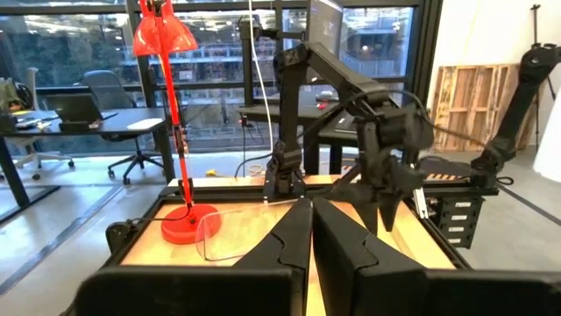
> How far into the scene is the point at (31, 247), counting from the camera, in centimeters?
~191.2 cm
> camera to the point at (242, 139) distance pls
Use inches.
~140.7 in
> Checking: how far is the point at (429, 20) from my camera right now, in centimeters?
~302.2 cm
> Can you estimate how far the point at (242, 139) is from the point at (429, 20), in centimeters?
~248.2 cm
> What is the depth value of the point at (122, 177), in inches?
~114.5 in
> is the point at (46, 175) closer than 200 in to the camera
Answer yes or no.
yes
